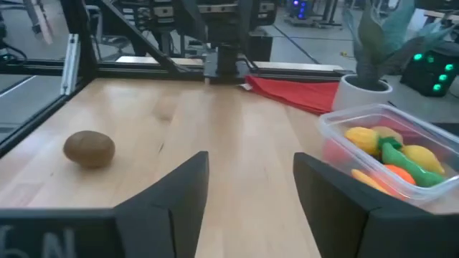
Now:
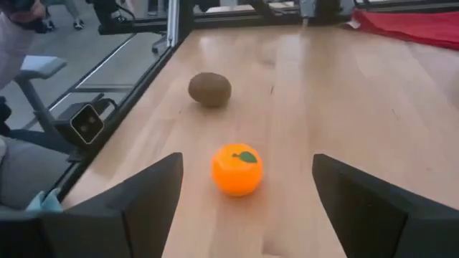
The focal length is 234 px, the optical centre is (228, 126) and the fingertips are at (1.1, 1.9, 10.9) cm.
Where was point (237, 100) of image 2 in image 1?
[124, 158]
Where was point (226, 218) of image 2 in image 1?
out of view
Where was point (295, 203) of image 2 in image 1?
out of view
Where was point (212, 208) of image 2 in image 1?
out of view
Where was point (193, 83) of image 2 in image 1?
[69, 143]
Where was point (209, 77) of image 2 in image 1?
[89, 136]
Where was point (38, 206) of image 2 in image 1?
out of view
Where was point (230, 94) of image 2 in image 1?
[113, 154]
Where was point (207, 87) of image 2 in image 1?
[85, 148]
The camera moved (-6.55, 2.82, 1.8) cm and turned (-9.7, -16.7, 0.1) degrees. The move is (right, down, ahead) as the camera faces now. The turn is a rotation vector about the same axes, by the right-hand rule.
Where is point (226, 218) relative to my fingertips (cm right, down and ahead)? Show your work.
Same point in image 1: out of view, so can't triangulate
Estimated depth: about 23.2 cm
Right of the camera = (x - centre x) * depth / focal length = (226 - 228) * 23.2 / 234 = -0.2 cm
Down from the camera = (y - centre y) * depth / focal length = (218 - 126) * 23.2 / 234 = 9.1 cm
Offset = (right, down, depth) - fingertips = (-0.2, 9.1, 23.2) - (1.1, 1.9, 10.9) = (-1.3, 7.2, 12.3) cm
Between the fingers? no
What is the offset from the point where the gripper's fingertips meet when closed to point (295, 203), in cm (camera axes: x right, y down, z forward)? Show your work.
Same point in image 1: out of view, so can't triangulate
Estimated depth: about 23.5 cm
Right of the camera = (x - centre x) * depth / focal length = (295 - 228) * 23.5 / 234 = 6.7 cm
Down from the camera = (y - centre y) * depth / focal length = (203 - 126) * 23.5 / 234 = 7.7 cm
Offset = (right, down, depth) - fingertips = (6.7, 7.7, 23.5) - (1.1, 1.9, 10.9) = (5.6, 5.8, 12.6) cm
Between the fingers? no
